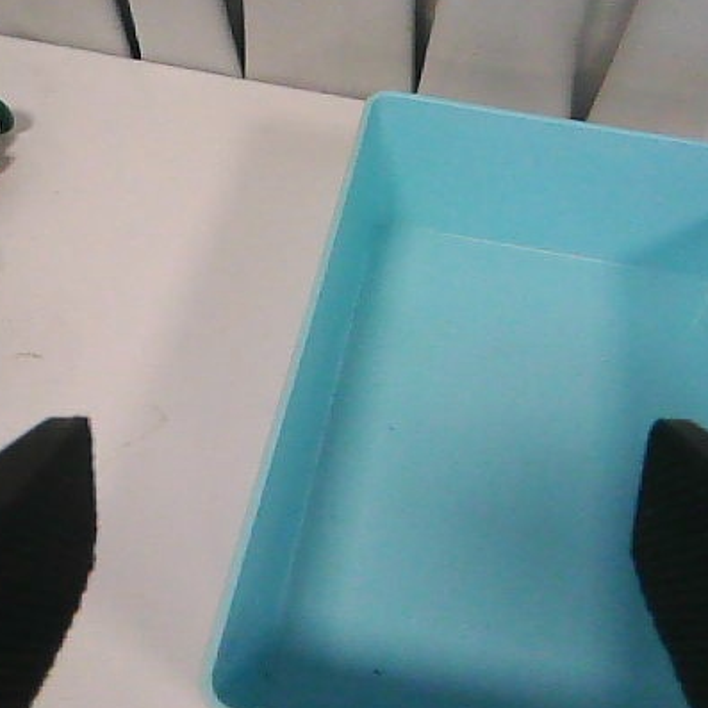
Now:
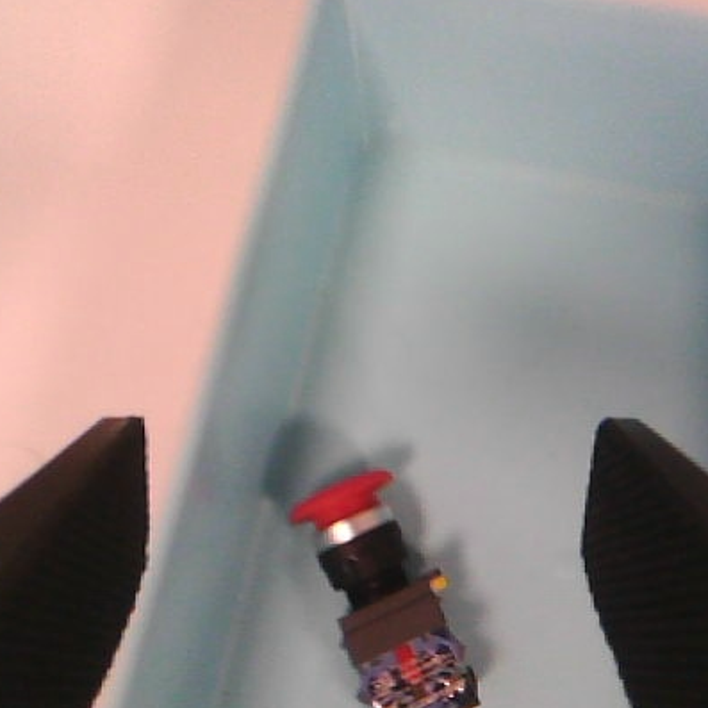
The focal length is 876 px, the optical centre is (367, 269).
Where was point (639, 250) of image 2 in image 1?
[564, 290]
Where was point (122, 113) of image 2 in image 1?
[211, 207]
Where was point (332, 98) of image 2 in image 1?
[369, 173]
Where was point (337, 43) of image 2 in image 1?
[374, 138]
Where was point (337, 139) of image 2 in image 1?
[368, 204]
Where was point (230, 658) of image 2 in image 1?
[300, 537]
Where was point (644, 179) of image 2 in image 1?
[564, 244]
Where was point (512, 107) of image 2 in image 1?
[478, 189]
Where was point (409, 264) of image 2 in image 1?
[412, 297]
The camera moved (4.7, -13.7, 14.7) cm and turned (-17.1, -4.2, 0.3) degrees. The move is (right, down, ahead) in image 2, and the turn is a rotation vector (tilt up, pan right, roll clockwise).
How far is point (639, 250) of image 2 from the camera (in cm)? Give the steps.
Match in image 1: (564, 290)
Lens distortion: small
With the camera's turn undone = (564, 290) rotated by (17.1, 4.2, -0.3) degrees = (642, 19)
Parallax in y = 19 - 250 = -231 px
Pixels from centre = 19 - 269 = -250 px
Depth = (focal length · move down - pixels from centre · move ahead) / parallax = (876 · (-13.7) - (-250) · 14.7) / (-231) = (-12001.2 - (-3675)) / (-231) = -8326.2 / (-231) = 36.0 cm
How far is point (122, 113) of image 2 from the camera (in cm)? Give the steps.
Match in image 1: (211, 207)
Lens distortion: small
With the camera's turn undone = (211, 207) rotated by (17.1, 4.2, -0.3) degrees = (268, -67)
Parallax in y = -67 - 113 = -180 px
Pixels from centre = -67 - 269 = -336 px
Depth = (focal length · move down - pixels from centre · move ahead) / parallax = (876 · (-13.7) - (-336) · 14.7) / (-180) = (-12001.2 - (-4939.2)) / (-180) = -7062 / (-180) = 39.2 cm
